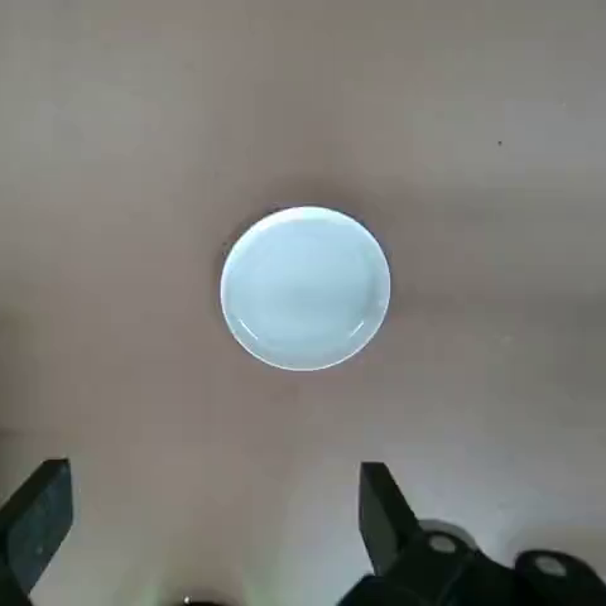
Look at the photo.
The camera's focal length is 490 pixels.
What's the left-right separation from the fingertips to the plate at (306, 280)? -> 0.070 m to the right
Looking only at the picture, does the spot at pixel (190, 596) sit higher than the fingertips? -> No
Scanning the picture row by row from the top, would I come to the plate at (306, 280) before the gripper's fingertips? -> Yes
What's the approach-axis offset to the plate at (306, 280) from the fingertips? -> Roughly 0.402 m
